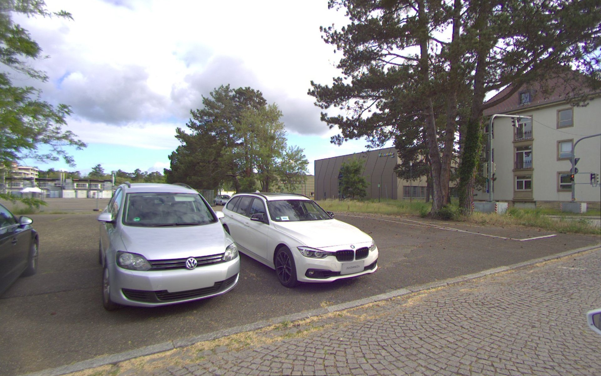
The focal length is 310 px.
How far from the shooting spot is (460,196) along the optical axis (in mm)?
17313

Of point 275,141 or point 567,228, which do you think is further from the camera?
point 275,141

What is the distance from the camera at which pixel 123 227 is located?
4.10m

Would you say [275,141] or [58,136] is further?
[275,141]

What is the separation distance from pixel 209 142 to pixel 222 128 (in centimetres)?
300

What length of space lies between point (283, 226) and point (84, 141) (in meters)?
11.3

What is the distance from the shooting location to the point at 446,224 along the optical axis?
43.2ft

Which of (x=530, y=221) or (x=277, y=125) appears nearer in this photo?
(x=530, y=221)

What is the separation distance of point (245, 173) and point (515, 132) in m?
37.9

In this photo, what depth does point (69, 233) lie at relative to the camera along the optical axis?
8720 millimetres

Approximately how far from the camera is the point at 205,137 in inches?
1885

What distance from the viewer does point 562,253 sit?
8.25 m

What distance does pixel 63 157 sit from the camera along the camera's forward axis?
1315 centimetres

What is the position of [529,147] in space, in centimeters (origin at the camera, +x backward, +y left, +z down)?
(-3786, -2782, -511)

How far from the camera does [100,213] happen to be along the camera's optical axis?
444cm

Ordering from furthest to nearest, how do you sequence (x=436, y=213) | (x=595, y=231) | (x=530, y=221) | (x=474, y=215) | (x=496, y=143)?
(x=496, y=143)
(x=436, y=213)
(x=474, y=215)
(x=530, y=221)
(x=595, y=231)

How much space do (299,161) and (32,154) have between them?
32978 mm

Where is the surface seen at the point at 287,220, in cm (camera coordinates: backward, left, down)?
(-555, 28, 52)

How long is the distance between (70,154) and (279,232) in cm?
1271

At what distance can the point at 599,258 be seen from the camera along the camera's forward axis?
24.6 ft

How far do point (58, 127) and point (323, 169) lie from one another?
64.7 m

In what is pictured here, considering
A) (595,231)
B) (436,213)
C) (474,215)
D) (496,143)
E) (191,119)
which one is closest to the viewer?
(595,231)

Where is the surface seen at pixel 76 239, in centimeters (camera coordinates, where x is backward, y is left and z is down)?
(-790, 580, 120)
